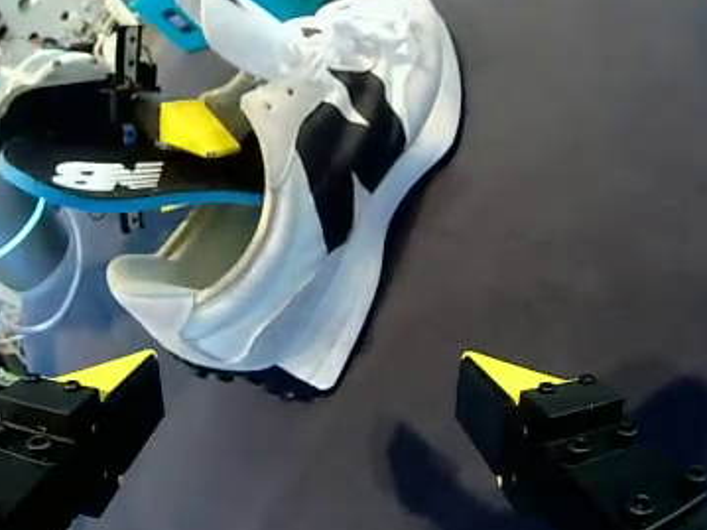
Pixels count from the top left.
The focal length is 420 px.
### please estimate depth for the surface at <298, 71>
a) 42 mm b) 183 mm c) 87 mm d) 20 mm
b

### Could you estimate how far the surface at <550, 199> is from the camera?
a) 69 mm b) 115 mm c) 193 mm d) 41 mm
c

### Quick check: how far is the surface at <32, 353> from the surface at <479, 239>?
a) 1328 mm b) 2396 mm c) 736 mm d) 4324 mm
c

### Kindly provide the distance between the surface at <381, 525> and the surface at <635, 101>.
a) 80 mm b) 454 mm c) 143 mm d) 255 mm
d

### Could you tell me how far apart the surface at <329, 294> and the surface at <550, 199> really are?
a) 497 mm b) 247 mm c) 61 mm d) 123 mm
d

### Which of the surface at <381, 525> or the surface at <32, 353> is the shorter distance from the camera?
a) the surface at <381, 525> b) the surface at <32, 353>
a

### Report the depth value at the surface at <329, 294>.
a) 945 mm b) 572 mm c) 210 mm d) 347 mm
c

